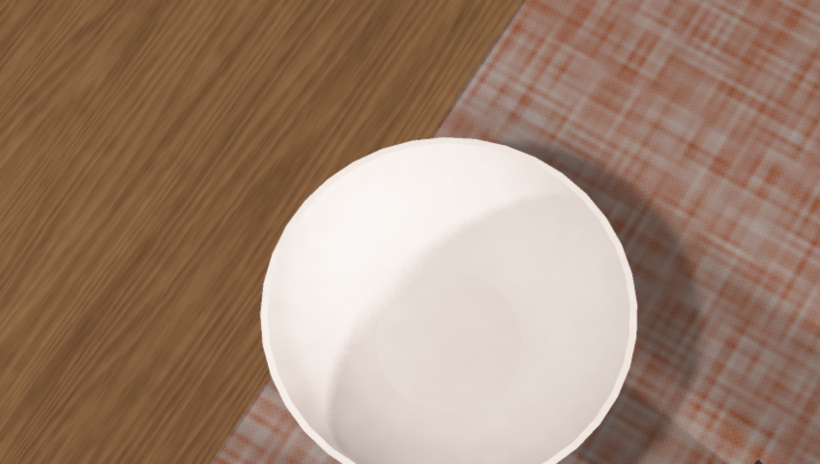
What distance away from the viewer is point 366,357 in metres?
0.781

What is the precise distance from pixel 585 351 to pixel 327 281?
120 millimetres

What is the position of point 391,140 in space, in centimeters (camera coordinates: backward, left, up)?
(-159.1, 1.7, 8.4)

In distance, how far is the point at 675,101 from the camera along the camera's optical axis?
32.62 inches

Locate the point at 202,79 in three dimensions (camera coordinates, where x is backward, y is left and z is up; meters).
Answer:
(-1.618, 0.195, 0.143)

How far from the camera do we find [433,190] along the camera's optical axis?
0.787 meters

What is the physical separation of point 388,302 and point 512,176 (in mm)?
82

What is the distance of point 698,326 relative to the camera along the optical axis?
78.8 cm

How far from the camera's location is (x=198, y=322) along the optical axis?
153.2 cm

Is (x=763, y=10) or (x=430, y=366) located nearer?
(x=430, y=366)

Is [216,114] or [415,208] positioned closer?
[415,208]

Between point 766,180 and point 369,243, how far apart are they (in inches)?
7.50

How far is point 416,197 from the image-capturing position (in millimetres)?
788

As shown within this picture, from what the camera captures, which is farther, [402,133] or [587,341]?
[402,133]

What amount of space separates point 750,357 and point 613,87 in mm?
147

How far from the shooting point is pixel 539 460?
728mm

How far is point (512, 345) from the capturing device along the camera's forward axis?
2.567ft
